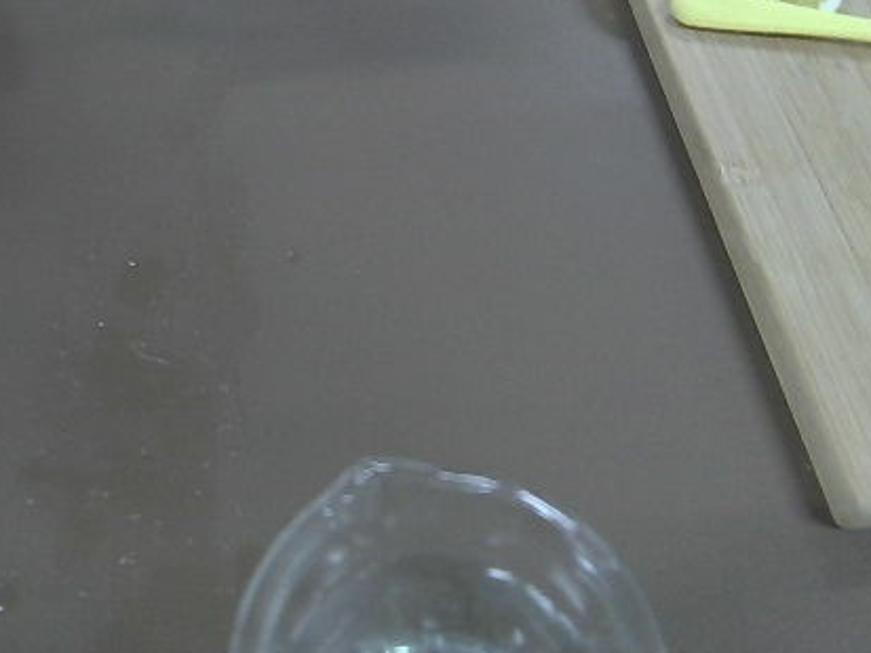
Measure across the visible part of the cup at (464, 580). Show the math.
True size: about 12.6 cm
Edge pixels: (252, 580), (633, 580)
Size in pixels = 633 - 252 = 381 px
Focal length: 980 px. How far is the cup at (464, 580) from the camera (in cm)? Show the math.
Depth = focal length * true size / size in pixels = 980 * 12.6 / 381 = 32.4 cm
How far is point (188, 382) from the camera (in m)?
0.367
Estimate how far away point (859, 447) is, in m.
0.334
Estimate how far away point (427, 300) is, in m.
0.391
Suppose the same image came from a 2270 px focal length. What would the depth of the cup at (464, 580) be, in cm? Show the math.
Depth = focal length * true size / size in pixels = 2270 * 12.6 / 381 = 75.1 cm
